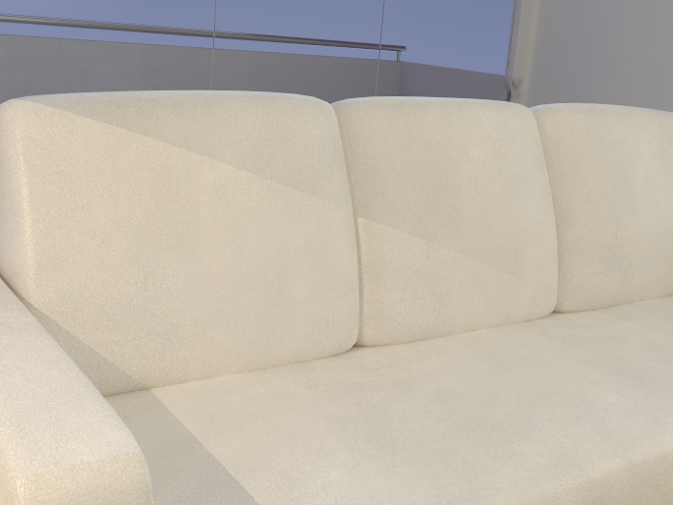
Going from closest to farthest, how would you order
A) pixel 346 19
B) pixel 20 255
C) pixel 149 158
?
pixel 20 255 → pixel 149 158 → pixel 346 19

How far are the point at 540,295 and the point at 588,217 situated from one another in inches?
9.7

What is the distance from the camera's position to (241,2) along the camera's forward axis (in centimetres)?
421

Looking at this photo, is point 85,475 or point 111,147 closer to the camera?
point 85,475

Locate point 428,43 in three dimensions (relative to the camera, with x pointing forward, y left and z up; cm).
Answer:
(491, -53, 119)

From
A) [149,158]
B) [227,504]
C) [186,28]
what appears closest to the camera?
[227,504]

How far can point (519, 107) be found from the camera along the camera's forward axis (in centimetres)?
201

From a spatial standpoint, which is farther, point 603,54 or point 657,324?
point 603,54

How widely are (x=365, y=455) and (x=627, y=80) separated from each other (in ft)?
13.1

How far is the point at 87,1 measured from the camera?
3.82 meters

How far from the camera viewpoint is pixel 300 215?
161 cm

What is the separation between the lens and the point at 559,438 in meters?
1.41

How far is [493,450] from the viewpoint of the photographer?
1.36 metres

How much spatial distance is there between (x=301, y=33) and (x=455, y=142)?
2.77 metres

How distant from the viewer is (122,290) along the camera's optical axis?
143 cm

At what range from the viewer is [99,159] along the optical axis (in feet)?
4.69

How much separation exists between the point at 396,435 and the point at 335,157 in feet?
1.92

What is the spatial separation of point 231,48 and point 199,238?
2931mm

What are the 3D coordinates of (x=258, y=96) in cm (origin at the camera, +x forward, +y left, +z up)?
(162, 14, 29)

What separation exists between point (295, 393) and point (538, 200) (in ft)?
2.65

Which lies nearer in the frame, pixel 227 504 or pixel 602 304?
pixel 227 504

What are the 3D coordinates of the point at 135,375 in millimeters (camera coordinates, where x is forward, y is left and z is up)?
(1453, 327, -200)

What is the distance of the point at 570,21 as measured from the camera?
16.5 ft
